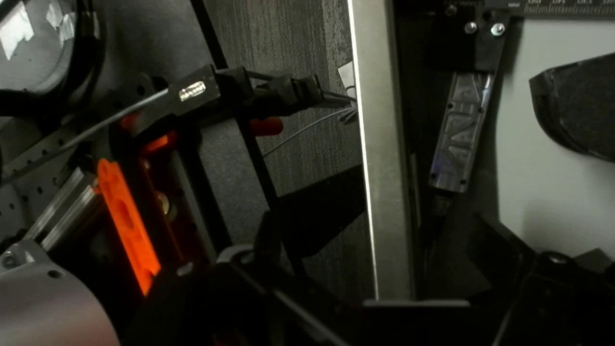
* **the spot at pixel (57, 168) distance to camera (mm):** 271
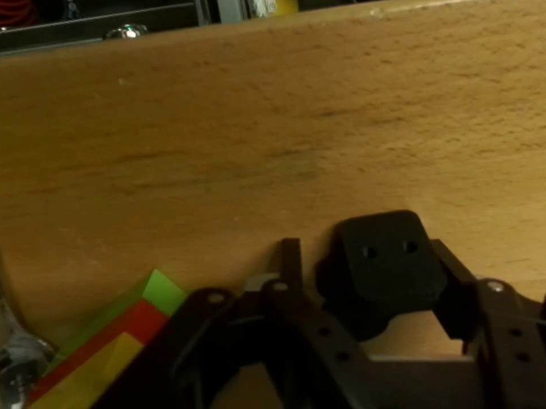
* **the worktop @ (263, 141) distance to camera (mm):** 150
